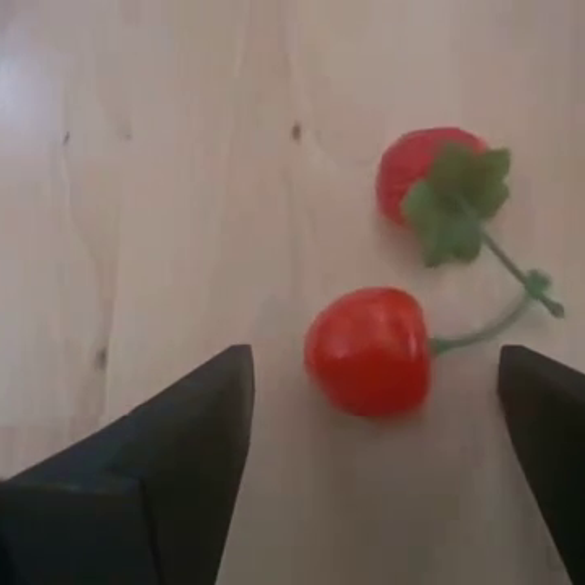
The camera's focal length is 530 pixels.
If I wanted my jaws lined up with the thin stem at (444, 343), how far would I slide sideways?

14 mm right

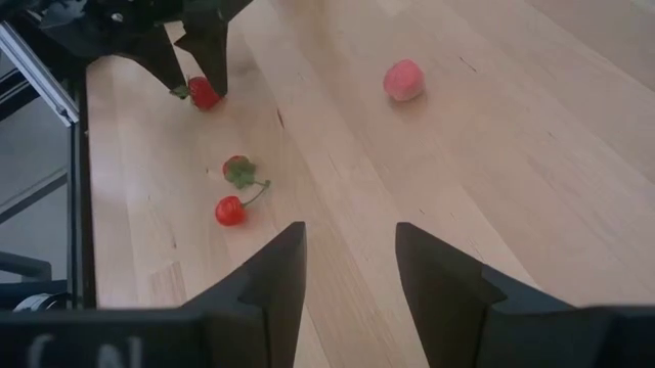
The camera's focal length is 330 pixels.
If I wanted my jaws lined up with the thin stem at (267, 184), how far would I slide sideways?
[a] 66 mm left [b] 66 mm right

a

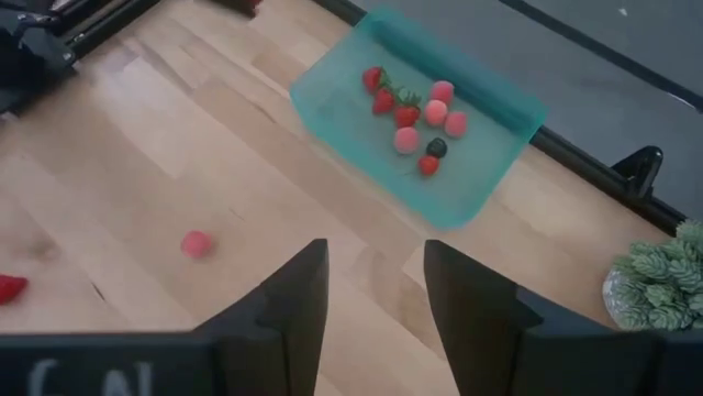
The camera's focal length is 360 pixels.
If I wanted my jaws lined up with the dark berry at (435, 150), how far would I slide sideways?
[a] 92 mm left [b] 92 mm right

b

